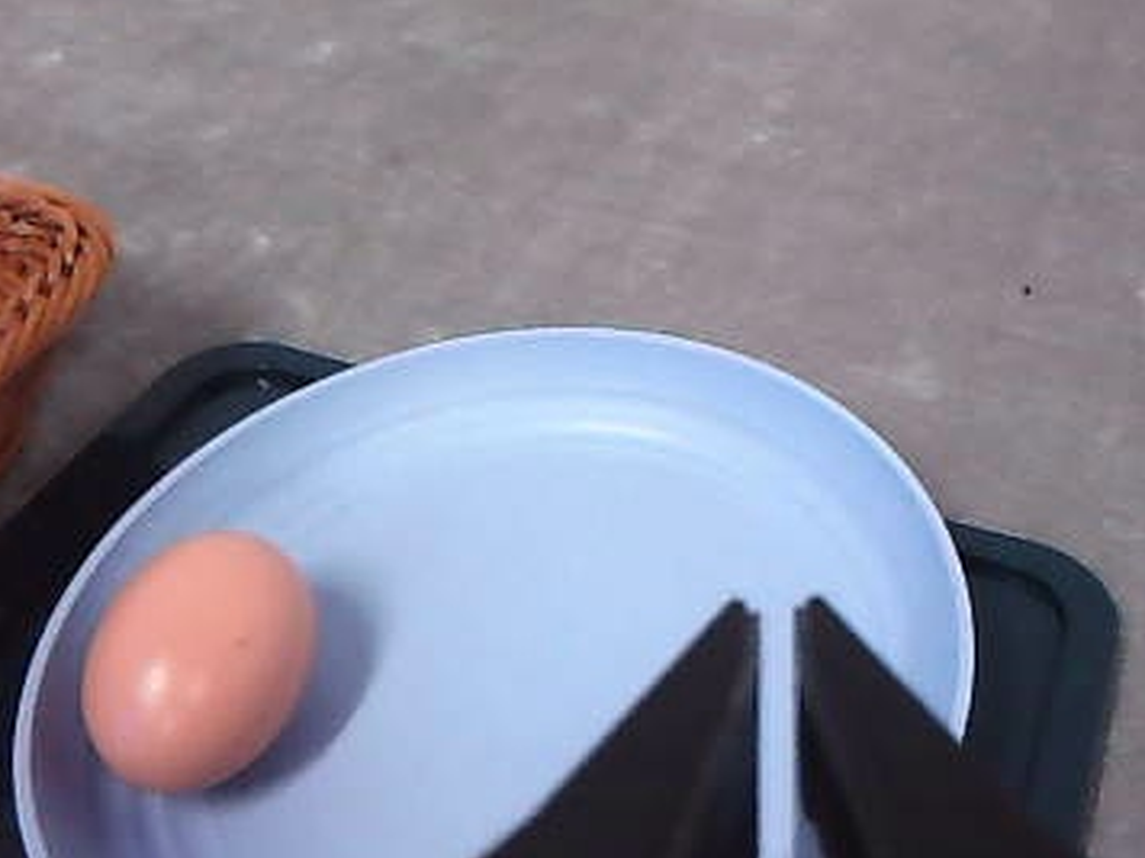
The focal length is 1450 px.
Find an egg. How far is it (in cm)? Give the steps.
Location: (204, 644)
Opposite edges: (138, 781), (259, 540)
Apparent size = sqrt((259 - 138)^2 + (781 - 540)^2) = 270 px
Real size: about 5.3 cm
Distance from the camera = focal length * real size / apparent size = 1450 * 5.3 / 270 = 28.5 cm
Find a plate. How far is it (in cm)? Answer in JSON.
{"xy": [519, 515], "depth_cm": 36.9}
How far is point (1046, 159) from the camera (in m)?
0.524
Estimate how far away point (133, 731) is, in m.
0.282
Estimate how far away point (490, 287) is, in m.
0.457
